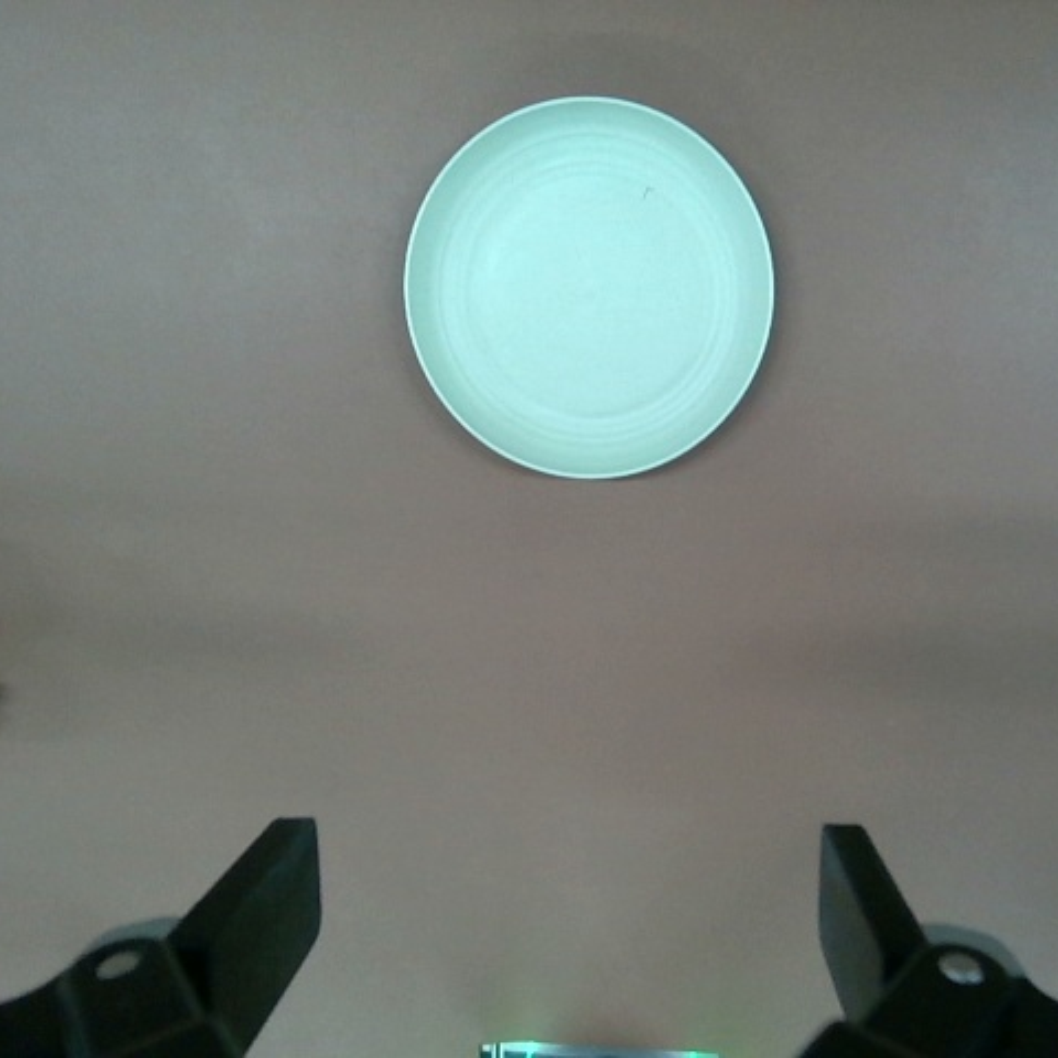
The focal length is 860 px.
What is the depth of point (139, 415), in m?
0.570
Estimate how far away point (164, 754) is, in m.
0.630
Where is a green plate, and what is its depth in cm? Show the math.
Position in the image: (589, 287)
Endpoints: (588, 98), (588, 479)
Apparent span = 479 − 98 = 381 px
Real span ≈ 23.0 cm
Depth = focal length × real span ÷ apparent span = 860 × 23.0 ÷ 381 = 51.9 cm
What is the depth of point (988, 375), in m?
0.553
